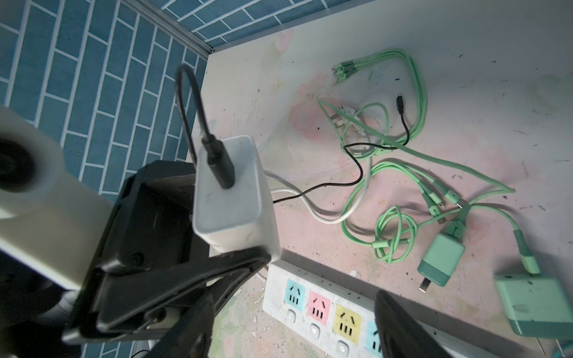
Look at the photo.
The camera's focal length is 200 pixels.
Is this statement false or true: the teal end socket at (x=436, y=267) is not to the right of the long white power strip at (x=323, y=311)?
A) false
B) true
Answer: A
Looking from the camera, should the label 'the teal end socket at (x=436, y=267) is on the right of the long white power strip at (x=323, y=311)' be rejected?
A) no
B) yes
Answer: A
